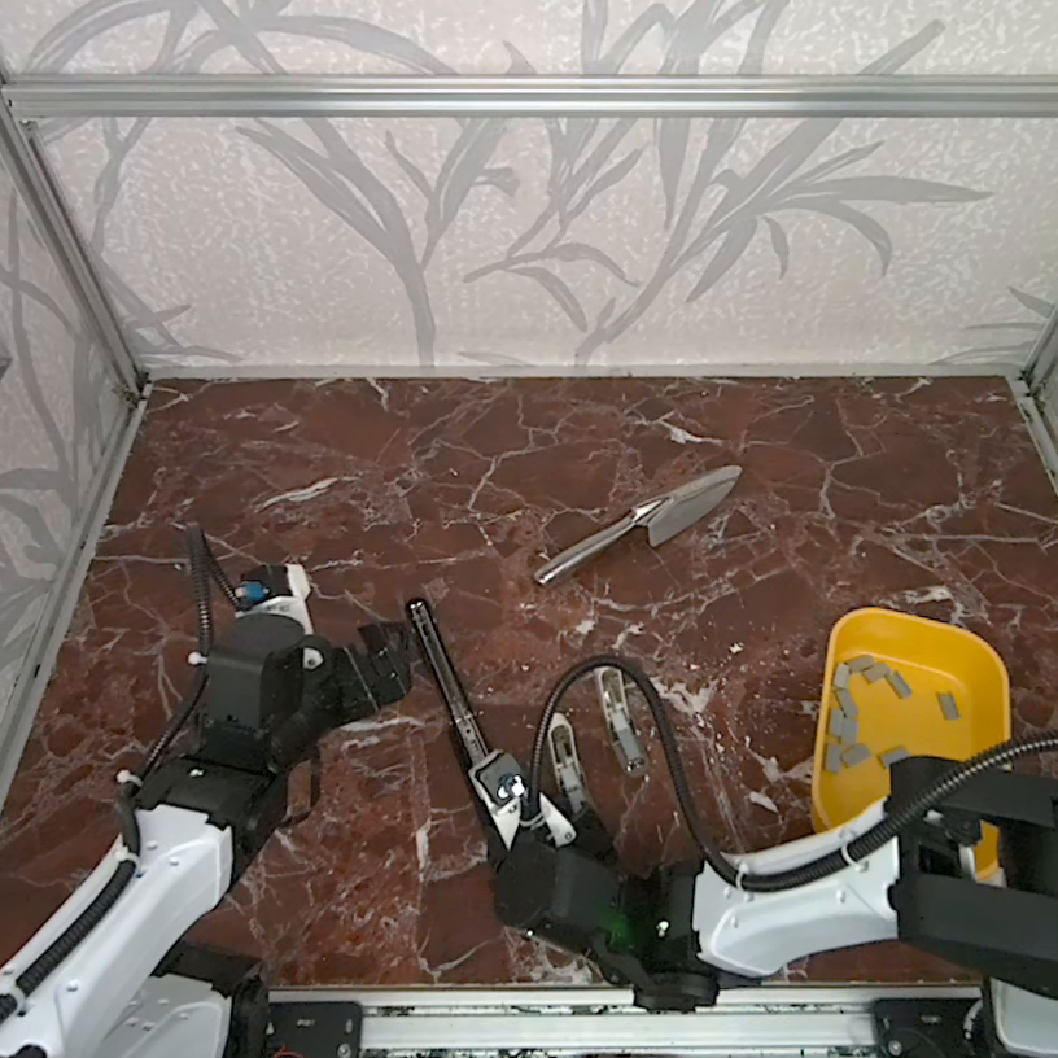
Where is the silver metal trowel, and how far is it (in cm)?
(665, 515), 108.1 cm
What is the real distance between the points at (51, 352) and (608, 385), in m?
0.666
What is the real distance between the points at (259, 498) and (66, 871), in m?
0.427
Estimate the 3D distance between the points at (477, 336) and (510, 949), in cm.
72.3
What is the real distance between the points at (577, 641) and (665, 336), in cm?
44.4
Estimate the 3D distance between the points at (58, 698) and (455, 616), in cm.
40.1
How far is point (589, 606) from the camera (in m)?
1.023
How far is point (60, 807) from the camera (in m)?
0.887
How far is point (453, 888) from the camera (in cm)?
84.0
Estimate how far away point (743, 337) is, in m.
1.247
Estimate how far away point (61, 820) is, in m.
0.879
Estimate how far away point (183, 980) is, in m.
0.649
